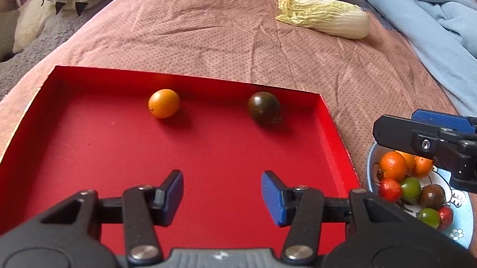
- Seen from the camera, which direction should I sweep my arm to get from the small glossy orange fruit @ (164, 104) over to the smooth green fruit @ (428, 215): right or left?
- right
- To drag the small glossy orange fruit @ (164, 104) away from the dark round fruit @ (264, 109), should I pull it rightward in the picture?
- no
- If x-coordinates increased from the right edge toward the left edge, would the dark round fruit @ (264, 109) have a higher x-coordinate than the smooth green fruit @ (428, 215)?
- yes
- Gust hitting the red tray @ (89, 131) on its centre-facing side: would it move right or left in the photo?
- left
